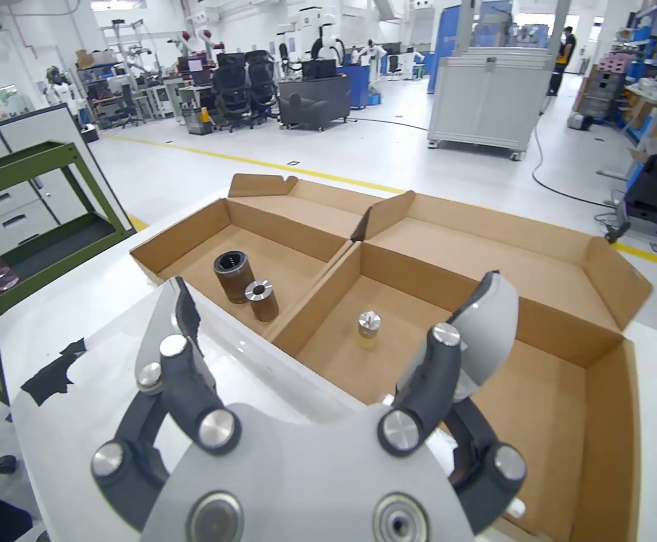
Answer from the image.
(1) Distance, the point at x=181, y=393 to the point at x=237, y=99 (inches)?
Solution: My estimate is 170.0 in.
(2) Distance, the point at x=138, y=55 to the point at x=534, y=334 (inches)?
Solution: My estimate is 254.3 in.
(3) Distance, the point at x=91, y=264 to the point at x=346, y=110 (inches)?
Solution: My estimate is 151.8 in.
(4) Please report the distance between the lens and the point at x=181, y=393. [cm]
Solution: It's roughly 6.9 cm from the lens.
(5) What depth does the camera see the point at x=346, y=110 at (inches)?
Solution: Close to 138.8 in.
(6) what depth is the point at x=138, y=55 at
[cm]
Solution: Looks like 407.0 cm.
